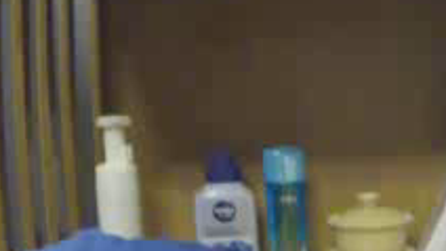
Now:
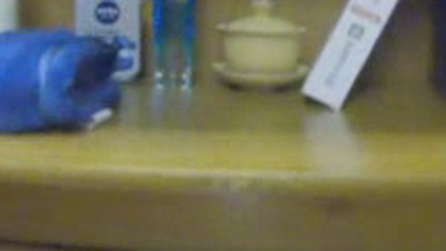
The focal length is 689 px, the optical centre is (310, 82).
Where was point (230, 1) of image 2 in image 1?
[338, 191]
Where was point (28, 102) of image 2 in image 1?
out of view
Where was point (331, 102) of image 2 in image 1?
out of view
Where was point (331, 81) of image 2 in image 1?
out of view
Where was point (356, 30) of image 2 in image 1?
out of view
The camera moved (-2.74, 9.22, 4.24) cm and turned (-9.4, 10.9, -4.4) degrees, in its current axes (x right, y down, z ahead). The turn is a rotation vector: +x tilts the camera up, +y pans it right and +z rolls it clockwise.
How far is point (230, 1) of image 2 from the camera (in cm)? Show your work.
In image 1: (338, 191)
Lens distortion: too large to triangulate
Estimated depth ≈ 69.2 cm
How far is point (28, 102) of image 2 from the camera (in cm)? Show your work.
In image 1: out of view, so can't triangulate
Estimated depth ≈ 39.8 cm
